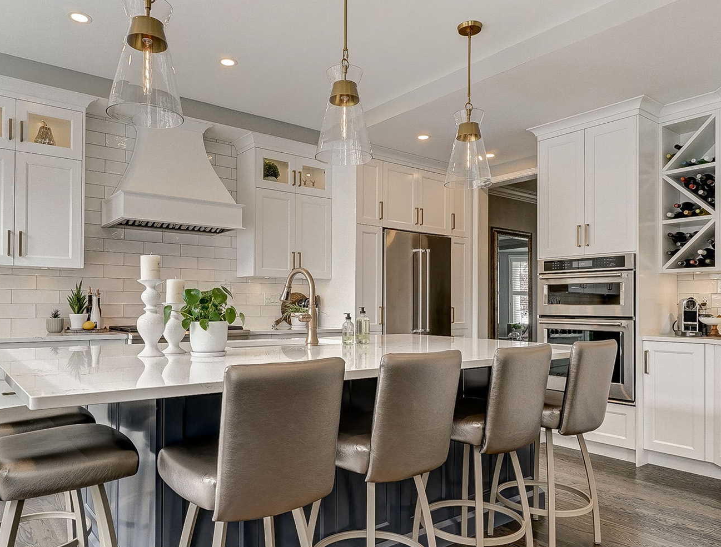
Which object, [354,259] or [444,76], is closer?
[444,76]

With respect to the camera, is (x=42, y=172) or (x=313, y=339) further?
(x=42, y=172)

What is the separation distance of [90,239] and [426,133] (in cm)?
289

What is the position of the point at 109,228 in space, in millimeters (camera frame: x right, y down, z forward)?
(-1970, -345, 4155)

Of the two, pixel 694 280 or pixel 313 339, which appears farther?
pixel 694 280

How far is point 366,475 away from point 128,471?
2.36 ft

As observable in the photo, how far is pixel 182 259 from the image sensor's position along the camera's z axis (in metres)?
4.57

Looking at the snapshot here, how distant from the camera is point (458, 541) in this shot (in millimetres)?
1985

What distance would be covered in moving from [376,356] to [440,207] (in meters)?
3.61

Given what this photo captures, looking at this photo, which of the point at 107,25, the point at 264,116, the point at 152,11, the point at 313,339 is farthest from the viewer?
the point at 264,116

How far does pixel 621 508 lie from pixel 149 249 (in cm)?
384

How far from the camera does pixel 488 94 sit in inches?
152

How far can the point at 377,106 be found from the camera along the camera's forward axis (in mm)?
4504

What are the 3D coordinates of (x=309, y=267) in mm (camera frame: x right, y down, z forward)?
(-483, -47, 5023)

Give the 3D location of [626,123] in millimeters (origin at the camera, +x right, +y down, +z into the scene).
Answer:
(1951, -1091, 4040)

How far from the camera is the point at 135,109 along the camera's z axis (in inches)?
74.7

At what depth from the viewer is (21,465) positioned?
135cm

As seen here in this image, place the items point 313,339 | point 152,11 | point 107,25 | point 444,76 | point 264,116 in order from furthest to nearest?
point 264,116, point 444,76, point 107,25, point 313,339, point 152,11

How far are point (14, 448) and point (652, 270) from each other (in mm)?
4145

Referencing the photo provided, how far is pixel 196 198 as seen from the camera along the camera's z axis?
4.15 m

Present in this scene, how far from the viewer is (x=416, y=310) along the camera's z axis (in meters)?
5.14

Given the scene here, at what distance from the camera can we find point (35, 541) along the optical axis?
96.3 inches

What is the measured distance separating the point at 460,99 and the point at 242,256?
227 centimetres
